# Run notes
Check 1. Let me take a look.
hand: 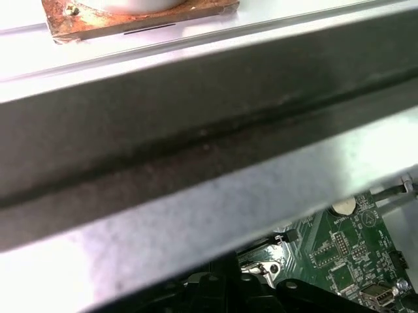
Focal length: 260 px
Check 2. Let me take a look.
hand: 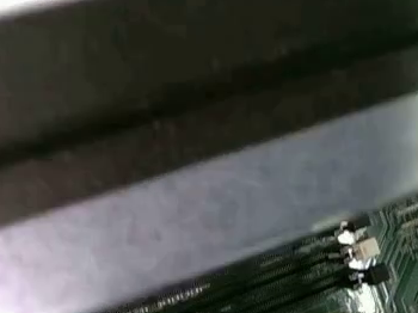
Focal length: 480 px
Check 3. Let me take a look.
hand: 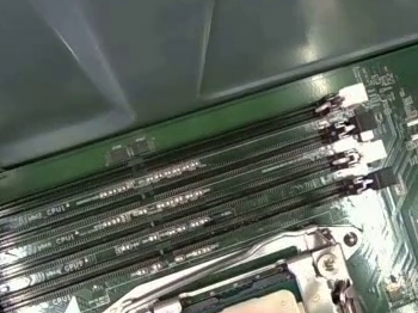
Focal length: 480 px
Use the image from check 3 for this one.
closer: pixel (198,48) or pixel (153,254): pixel (198,48)
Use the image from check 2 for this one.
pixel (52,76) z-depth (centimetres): 3
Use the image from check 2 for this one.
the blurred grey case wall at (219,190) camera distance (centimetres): 3
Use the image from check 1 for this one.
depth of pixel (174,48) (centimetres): 22
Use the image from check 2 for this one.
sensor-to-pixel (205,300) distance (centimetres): 17
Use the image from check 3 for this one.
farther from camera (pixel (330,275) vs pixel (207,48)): pixel (330,275)
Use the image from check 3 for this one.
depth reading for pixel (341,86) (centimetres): 18
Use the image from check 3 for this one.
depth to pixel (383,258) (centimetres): 17
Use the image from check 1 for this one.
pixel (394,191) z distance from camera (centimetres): 22
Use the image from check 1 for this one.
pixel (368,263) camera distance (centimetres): 19
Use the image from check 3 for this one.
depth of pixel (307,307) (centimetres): 16
